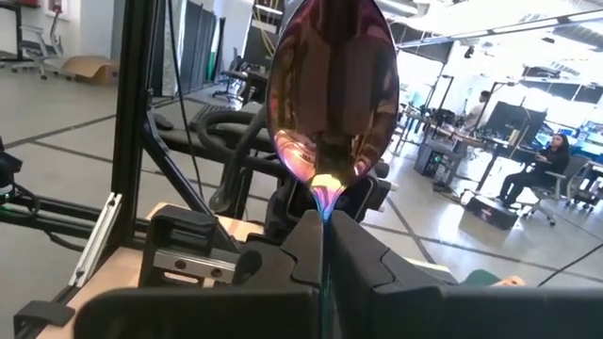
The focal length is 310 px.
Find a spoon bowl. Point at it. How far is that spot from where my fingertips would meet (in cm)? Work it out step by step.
Where the fingertips would meet: at (328, 222), depth ≈ 10.9 cm
Spoon bowl: at (332, 89), depth ≈ 11.2 cm
Forward = object depth - fingertip depth = 11.2 - 10.9 = 0.3 cm
Right of the fingertips ≈ 0.2 cm
Down from the fingertips ≈ -4.8 cm
Distance = √(forward² + right² + down²) = √(0.3² + 0.2² + (-4.8)²) = 4.8 cm
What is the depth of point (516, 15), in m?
4.522
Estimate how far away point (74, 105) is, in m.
3.711
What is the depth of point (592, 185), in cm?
484.4
